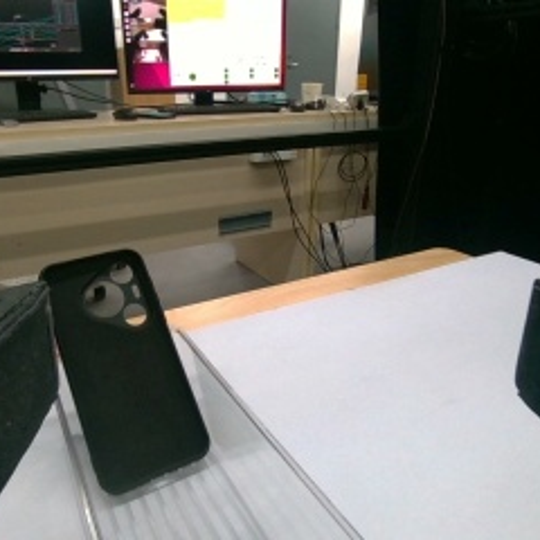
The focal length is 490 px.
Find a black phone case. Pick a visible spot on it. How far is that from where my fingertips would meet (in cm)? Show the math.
Where the fingertips would meet: pixel (274, 301), depth ≈ 11.4 cm
Black phone case: pixel (138, 408), depth ≈ 33.6 cm
Ahead = object depth − fingertip depth = 33.6 − 11.4 = 22.2 cm
Right of the fingertips ≈ -7.5 cm
Down from the fingertips ≈ 8.8 cm
Total distance = √(ahead² + right² + down²) = √(22.2² + (-7.5)² + 8.8²) = 25.0 cm
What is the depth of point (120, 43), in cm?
171.8
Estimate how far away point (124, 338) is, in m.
0.354
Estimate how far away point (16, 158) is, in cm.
105.0
